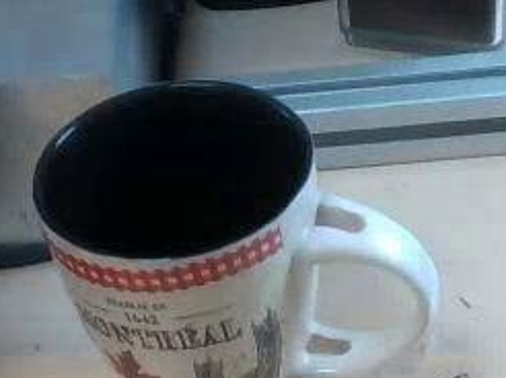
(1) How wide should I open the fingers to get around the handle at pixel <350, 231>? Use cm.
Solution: Maybe 4.2 cm.
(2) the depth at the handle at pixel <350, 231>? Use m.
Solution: Around 0.365 m.
